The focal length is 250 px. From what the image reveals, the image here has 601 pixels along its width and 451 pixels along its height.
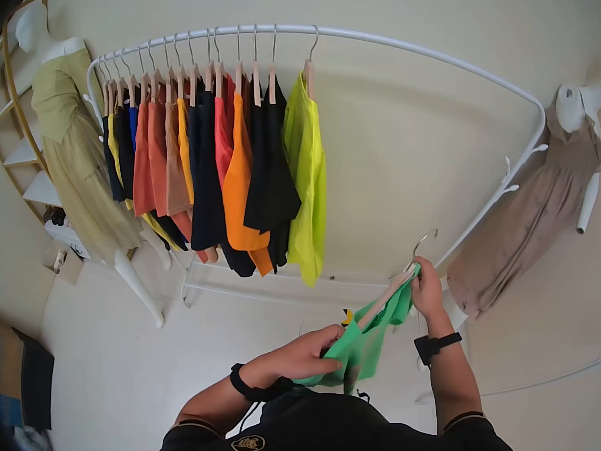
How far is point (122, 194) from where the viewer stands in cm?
54.8

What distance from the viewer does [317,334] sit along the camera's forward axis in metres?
0.334

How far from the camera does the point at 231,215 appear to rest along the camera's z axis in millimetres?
528

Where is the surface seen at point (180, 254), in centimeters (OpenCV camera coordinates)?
(-70.9, 17.2, 132.5)

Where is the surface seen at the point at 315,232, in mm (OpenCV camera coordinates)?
(36, 18, 586)

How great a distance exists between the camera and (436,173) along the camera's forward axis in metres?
1.008

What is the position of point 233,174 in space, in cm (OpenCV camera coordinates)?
(-12.8, -9.7, 45.7)

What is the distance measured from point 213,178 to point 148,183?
189 millimetres

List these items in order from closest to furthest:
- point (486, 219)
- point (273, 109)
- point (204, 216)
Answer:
point (273, 109)
point (204, 216)
point (486, 219)

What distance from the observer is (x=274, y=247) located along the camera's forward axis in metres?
0.729

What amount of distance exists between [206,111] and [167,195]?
0.653 feet

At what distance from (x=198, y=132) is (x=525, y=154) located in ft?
2.832

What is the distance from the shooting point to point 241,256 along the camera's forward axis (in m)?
0.827

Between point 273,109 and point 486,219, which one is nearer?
point 273,109

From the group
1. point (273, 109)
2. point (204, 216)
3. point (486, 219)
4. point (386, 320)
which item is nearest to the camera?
point (273, 109)

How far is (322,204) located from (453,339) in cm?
40.2

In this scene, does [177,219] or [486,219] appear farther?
[486,219]

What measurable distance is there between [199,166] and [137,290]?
1.189 m

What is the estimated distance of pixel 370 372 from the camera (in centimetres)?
79.5

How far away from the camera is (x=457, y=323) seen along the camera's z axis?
945mm

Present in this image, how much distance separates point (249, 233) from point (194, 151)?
22.6 centimetres

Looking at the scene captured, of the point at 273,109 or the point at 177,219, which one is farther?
the point at 177,219

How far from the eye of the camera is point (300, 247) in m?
0.631
